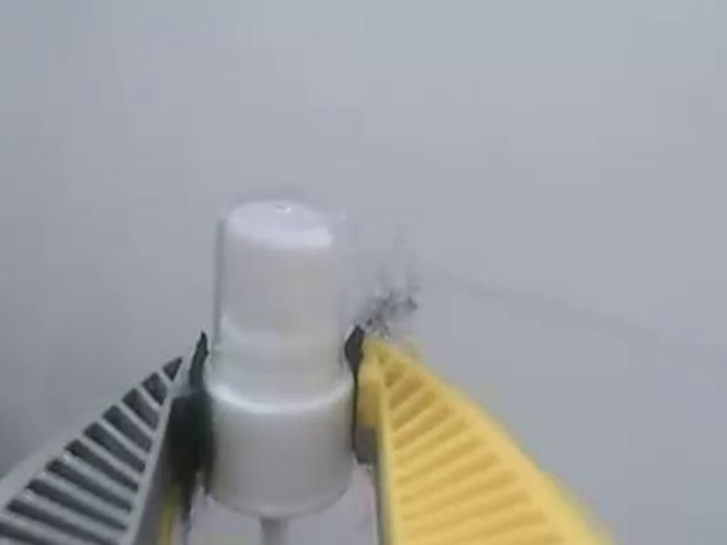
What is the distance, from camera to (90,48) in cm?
128.0

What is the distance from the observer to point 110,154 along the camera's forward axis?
1.255 meters

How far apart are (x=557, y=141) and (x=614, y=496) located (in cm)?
31.0

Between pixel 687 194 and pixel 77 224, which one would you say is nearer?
pixel 687 194

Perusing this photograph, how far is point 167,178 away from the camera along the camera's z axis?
1174mm

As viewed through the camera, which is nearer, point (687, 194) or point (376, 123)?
point (687, 194)

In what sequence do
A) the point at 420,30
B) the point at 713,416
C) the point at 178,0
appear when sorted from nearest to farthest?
the point at 713,416 < the point at 420,30 < the point at 178,0

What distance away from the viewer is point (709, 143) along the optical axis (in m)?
0.668

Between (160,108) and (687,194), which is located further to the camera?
(160,108)

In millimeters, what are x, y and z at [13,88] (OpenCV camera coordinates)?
(-599, -314, 1381)

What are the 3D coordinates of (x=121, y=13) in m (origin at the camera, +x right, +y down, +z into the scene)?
(-0.368, -0.394, 1.228)

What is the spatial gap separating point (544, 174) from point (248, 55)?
455 millimetres

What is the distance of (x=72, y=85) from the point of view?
1314 mm

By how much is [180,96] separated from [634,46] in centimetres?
65.5

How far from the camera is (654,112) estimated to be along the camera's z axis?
27.44 inches

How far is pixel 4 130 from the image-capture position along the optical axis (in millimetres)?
1397

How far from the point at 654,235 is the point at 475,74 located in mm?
237

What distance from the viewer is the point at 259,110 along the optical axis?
1032mm

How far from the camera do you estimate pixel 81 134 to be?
1298 millimetres

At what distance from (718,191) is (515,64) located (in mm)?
223

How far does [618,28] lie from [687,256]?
202mm

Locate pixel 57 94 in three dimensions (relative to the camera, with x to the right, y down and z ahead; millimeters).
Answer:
(-505, -294, 1337)

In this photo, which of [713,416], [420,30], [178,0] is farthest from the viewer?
[178,0]
